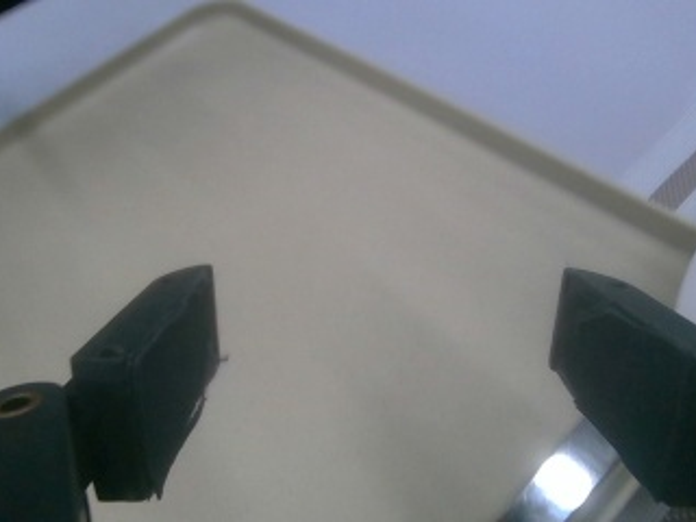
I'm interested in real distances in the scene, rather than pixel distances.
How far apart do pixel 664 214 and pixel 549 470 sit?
11.0cm

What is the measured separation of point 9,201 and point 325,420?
9.45 inches

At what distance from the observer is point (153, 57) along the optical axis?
336 mm

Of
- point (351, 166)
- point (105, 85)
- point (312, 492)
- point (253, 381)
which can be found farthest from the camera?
point (105, 85)

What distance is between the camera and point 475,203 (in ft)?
0.718

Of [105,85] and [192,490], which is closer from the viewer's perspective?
[192,490]

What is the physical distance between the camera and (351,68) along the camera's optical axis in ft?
0.928

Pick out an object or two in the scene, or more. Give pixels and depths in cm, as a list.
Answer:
- shiny metal utensil (557,479): 15.5 cm

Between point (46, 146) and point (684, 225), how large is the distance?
13.84 inches

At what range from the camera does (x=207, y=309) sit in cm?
9.0

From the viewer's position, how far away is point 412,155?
0.794 ft

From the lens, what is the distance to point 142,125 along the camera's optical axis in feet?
0.973

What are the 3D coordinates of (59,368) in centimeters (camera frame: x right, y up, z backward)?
(-13.1, -4.9, -21.2)

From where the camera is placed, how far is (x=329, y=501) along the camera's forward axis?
165 mm

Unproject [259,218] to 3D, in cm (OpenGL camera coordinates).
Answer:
(-4.4, 2.1, -23.8)

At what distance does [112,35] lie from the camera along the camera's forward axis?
0.372 m

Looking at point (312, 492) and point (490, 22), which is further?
point (490, 22)
